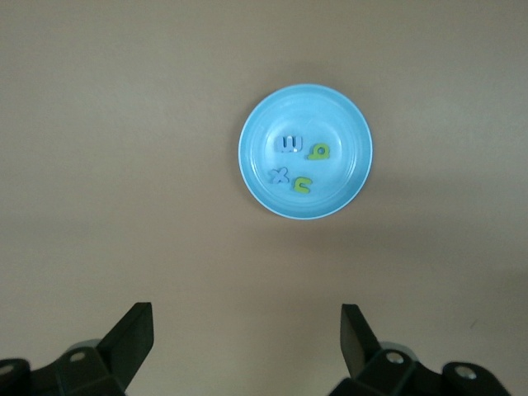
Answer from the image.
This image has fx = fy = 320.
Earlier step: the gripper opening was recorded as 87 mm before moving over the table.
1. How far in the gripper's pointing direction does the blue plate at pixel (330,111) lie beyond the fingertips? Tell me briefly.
Roughly 335 mm ahead of the tips.
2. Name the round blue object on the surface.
a plate
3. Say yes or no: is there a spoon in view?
no
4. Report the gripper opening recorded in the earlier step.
87 mm
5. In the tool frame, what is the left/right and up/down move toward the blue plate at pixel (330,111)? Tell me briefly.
106 mm right and 169 mm up should do it.
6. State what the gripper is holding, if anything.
nothing
